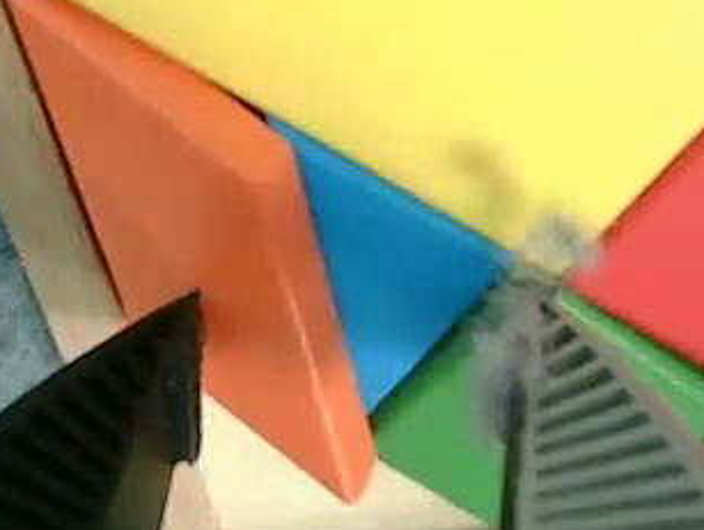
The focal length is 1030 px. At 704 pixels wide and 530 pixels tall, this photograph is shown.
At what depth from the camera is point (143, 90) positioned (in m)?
0.10

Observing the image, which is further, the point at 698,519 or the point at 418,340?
the point at 418,340

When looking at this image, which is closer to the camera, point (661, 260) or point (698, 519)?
point (698, 519)

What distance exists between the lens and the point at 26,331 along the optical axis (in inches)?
5.48

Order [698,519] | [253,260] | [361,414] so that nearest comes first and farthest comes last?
1. [698,519]
2. [253,260]
3. [361,414]

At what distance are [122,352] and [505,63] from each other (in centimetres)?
5.1

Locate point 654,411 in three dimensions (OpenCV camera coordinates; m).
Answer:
(0.028, 0.014, 0.103)

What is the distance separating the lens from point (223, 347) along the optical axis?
12.4cm

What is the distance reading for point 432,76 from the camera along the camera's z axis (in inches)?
4.34

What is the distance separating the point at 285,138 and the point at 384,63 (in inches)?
0.52

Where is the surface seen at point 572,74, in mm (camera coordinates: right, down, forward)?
(23, -20, 111)

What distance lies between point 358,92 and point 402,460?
5.3 cm

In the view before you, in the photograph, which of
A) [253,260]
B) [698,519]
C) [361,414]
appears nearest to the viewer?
[698,519]

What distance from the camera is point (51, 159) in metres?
0.12

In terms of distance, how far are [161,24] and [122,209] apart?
0.02m

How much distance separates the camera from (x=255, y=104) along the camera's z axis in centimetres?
11.2

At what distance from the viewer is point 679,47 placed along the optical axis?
0.11m

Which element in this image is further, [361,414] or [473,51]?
[361,414]

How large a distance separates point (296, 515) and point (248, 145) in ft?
0.23

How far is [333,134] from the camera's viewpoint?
0.373 ft

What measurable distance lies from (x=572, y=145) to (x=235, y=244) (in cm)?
3.8

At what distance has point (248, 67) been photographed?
10.9 cm

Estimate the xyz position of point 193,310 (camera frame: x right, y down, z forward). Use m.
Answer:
(-0.018, 0.005, 0.120)
